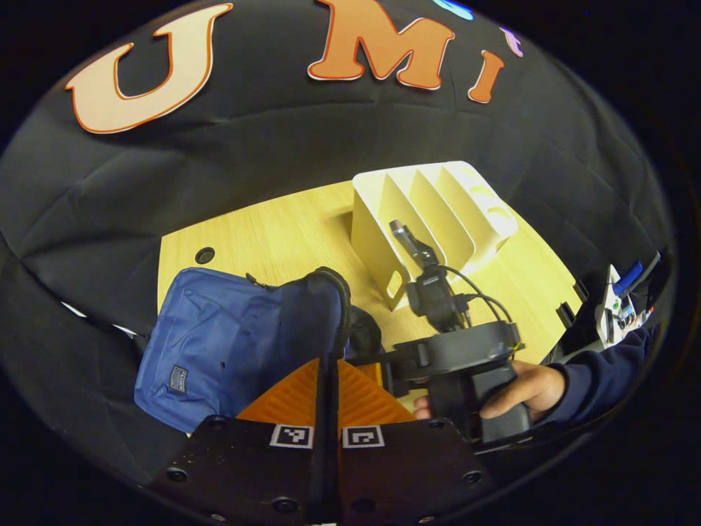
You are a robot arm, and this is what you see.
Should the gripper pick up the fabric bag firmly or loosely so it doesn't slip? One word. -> Firmly
How far is pixel [225, 134] from where the picture was taken? Roughly is fine. -> 36 cm
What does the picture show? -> A fisheye view of a gripper with orange fingers over a light wooden table holding a blue fabric bag and a cream divided organizer, with a hand holding a black device and large letters on the dark backdrop.
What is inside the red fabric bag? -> The bag is blue, and its contents aren't visible.
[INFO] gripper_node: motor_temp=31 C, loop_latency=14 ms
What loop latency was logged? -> 14 ms
Which lies at the greater depth: the wooden table at [286, 234] or the blue schoolbag at [221, 342]? -> The wooden table
Please tell me the depth of pixel [201, 182] as seen from the camera. Roughly is fine. -> 45 cm
